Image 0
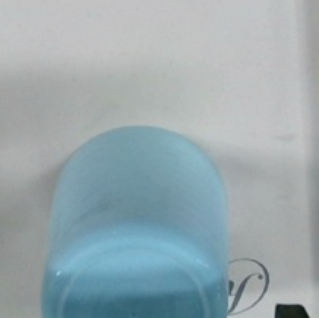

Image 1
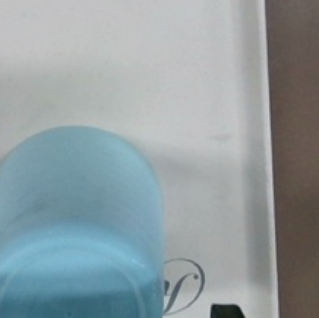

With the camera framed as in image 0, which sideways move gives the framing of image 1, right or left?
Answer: Right.
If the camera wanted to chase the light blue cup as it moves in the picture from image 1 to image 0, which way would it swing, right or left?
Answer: Right.
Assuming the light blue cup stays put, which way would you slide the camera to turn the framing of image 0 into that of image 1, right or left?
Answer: Right.
